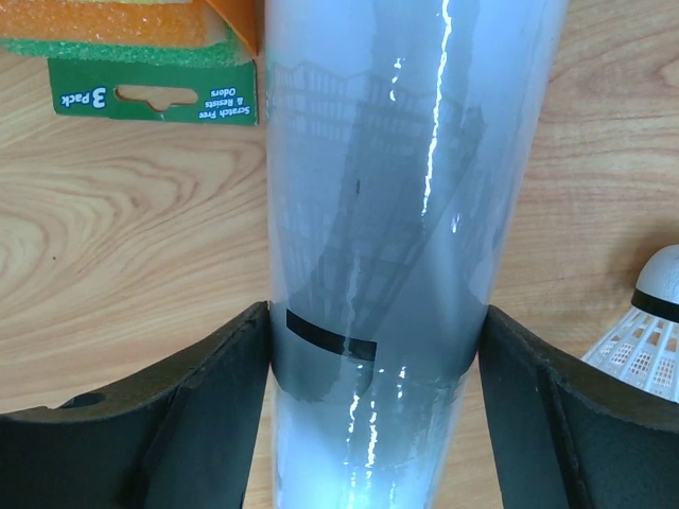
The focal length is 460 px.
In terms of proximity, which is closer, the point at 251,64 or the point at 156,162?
the point at 251,64

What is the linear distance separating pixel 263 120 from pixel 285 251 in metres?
0.06

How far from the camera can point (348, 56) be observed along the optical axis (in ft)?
0.28

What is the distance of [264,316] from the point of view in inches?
5.55

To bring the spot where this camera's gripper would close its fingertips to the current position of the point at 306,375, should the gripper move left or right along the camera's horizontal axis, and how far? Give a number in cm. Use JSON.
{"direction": "left", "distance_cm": 2.1}

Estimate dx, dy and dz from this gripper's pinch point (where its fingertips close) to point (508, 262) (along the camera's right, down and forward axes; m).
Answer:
(0.050, -0.016, 0.015)

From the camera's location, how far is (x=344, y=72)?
86mm

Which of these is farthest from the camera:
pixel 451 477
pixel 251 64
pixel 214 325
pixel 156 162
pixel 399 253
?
pixel 451 477

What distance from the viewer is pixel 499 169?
0.318 ft

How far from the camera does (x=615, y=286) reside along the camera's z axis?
0.528 ft

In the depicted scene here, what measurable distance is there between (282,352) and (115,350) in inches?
4.99

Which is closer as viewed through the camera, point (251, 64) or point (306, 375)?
point (306, 375)

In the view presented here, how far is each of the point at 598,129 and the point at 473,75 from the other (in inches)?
3.07

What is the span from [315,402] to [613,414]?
0.255 ft

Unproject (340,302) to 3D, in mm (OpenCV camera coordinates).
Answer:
(0, 11, 107)

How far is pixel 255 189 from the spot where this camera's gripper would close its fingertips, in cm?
6.2

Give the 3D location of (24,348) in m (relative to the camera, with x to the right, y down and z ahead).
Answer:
(-0.148, 0.044, 0.228)

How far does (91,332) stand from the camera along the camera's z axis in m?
0.22

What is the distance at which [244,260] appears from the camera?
18.3 centimetres

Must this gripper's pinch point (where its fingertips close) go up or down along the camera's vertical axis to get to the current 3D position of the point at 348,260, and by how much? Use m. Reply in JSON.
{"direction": "up", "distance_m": 0.018}

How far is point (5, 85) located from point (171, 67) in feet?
0.20

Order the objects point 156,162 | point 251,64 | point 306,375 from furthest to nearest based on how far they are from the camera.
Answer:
point 156,162
point 251,64
point 306,375

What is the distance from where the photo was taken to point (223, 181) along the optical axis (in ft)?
0.55

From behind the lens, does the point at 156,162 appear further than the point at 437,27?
Yes

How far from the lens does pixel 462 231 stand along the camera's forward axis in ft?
0.33

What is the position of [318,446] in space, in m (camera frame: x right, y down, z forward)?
(-0.006, 0.055, 0.131)

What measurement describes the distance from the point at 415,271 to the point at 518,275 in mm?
82
